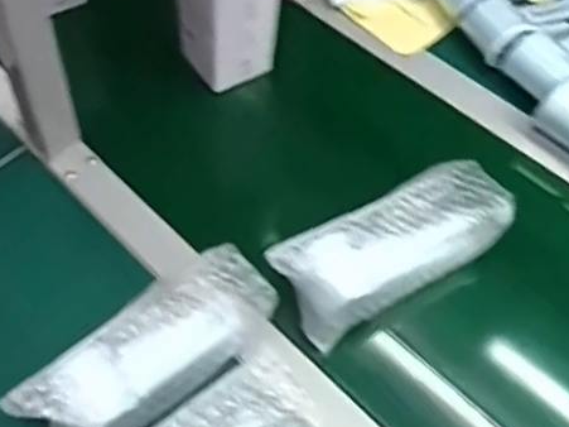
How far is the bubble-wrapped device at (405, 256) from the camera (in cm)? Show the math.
Endpoints: (297, 305), (511, 193)
Real size ≈ 20.5 cm
Size in the image = √((511 − 297)² + (305 − 193)²) = 242 px
Focal length ≈ 730 px
Distance = focal length × real size / size in the image = 730 × 20.5 / 242 = 61.8 cm
